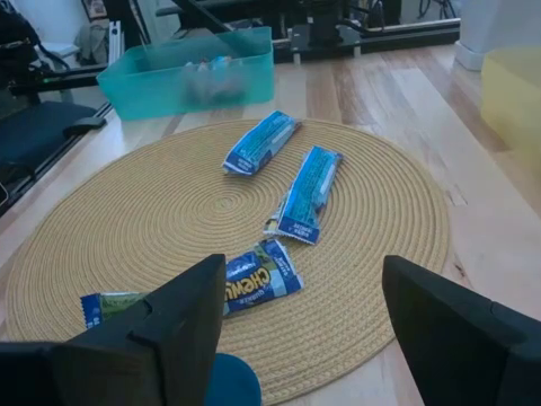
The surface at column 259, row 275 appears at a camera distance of 0.23 meters.
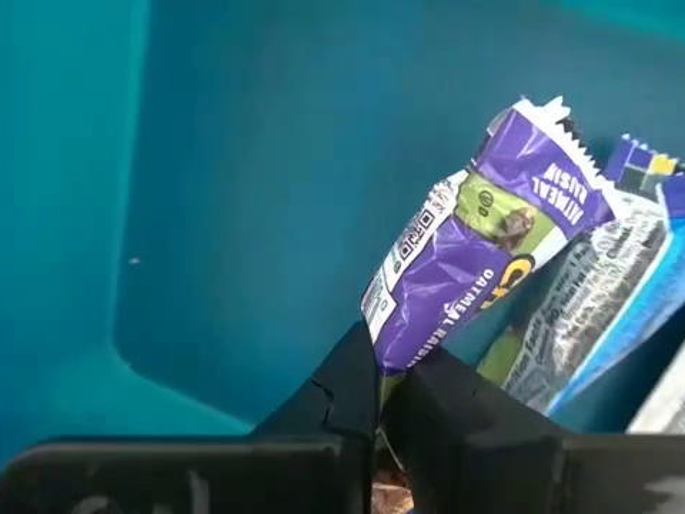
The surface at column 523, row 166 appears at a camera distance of 0.07 meters.
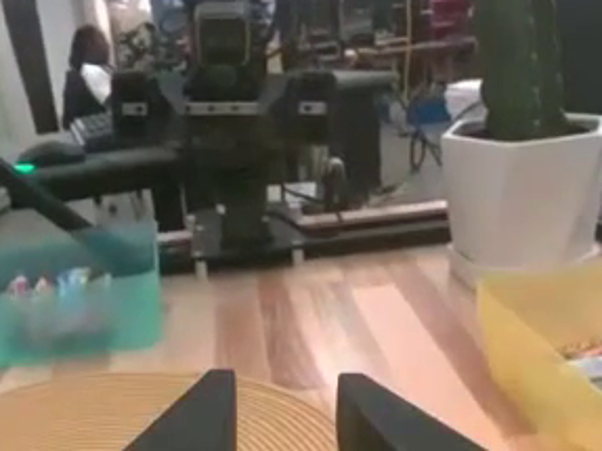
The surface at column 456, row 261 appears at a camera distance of 0.69 meters.
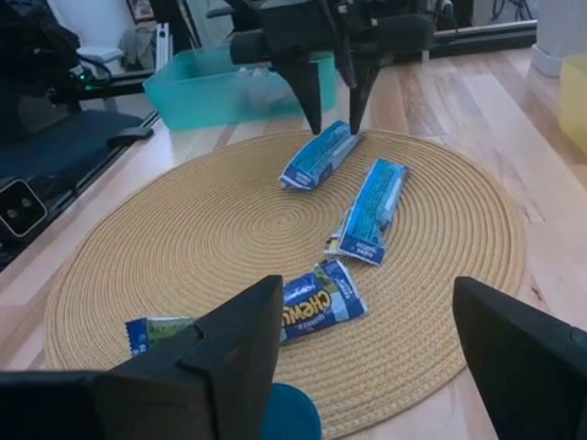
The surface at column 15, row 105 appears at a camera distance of 0.81 meters.
